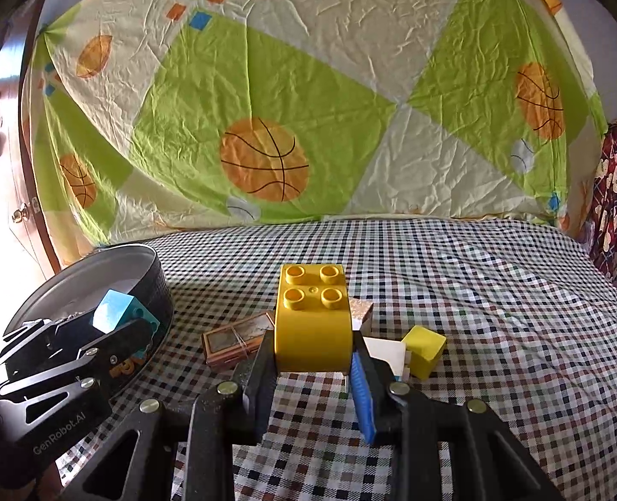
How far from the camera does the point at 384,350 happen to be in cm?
16.5

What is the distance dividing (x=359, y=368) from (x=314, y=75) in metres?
0.424

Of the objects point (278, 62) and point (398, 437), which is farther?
point (278, 62)

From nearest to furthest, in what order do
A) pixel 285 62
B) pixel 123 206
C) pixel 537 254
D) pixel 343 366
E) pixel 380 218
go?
pixel 343 366, pixel 537 254, pixel 285 62, pixel 380 218, pixel 123 206

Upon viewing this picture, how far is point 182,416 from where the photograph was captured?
0.207ft

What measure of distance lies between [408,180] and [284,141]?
0.221 metres

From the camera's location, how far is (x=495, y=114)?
33.3 centimetres

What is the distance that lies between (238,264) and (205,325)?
136 millimetres

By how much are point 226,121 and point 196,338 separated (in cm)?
35.6

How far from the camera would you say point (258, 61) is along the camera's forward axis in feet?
1.152

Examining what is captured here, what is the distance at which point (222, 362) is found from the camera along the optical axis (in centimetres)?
19.4

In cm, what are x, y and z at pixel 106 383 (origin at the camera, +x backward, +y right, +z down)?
(-9.0, -10.3, 6.4)

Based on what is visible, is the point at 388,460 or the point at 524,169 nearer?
the point at 388,460

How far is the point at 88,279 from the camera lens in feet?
1.044

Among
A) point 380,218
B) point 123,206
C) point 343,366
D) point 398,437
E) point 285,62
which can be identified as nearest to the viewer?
point 398,437

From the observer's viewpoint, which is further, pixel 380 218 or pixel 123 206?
pixel 123 206

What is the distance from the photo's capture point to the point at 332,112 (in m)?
0.384

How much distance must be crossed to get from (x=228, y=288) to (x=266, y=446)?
0.709ft

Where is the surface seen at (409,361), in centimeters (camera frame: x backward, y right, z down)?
(-16.0, 7.0, 7.6)

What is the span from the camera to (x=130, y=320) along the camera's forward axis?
134mm

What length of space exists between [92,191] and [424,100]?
0.748m

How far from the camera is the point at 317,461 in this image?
0.122 metres

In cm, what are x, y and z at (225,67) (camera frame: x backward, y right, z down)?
(-35.7, -14.1, -31.9)
